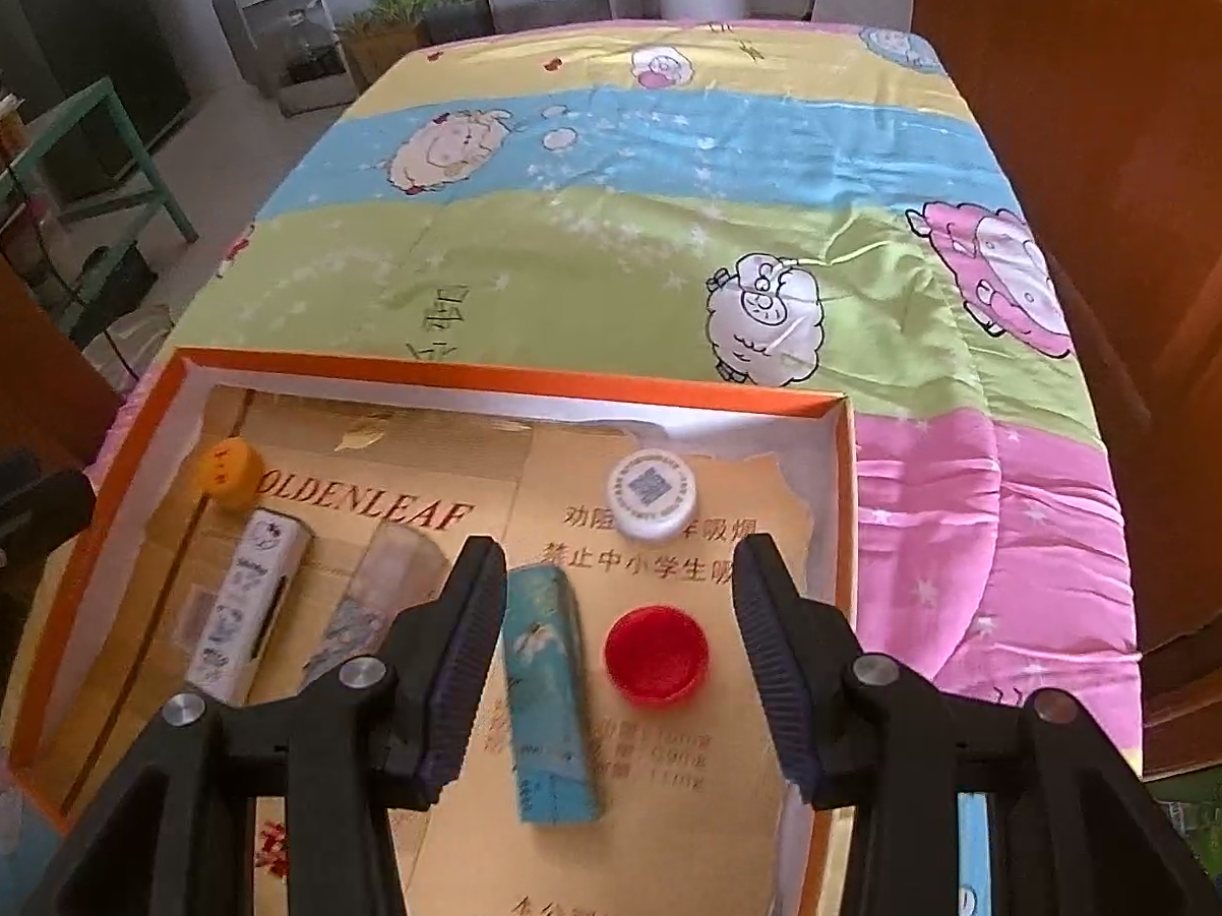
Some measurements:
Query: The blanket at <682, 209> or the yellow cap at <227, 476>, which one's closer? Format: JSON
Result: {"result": "yellow cap"}
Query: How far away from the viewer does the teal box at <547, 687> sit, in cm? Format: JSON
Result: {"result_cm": 16.5}
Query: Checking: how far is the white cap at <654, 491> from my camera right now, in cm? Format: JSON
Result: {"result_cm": 20.1}
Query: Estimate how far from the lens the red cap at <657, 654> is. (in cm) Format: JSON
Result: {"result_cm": 17.1}
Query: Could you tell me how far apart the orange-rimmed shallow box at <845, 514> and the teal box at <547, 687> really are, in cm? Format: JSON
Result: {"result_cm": 10.0}
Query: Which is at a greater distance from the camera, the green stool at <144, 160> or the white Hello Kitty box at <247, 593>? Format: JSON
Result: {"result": "green stool"}
